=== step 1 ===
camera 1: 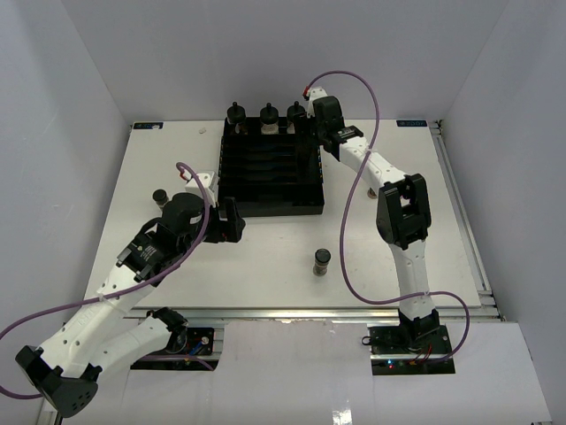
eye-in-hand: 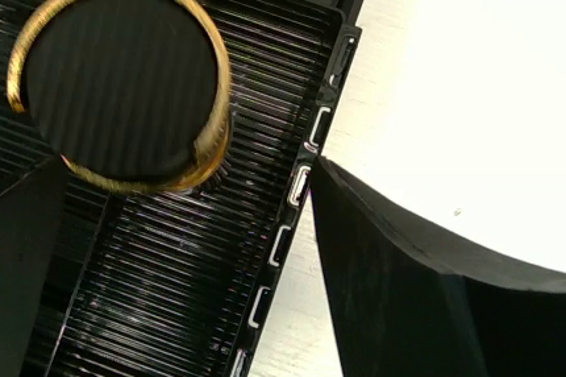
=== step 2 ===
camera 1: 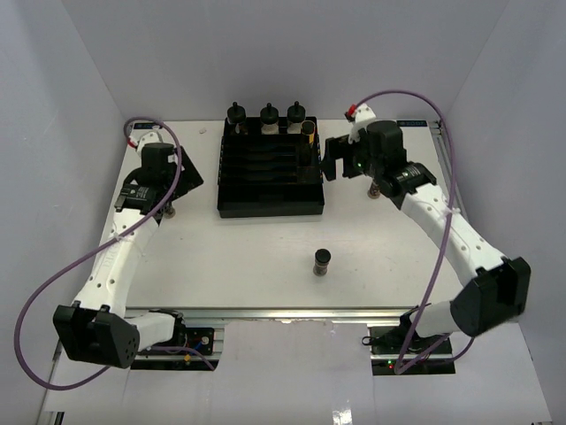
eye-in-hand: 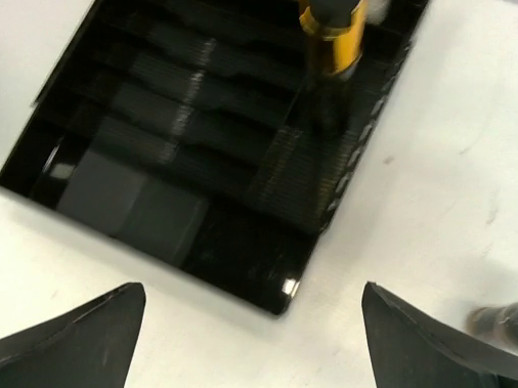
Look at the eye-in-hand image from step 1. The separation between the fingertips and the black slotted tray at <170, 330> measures 13.9 centimeters.
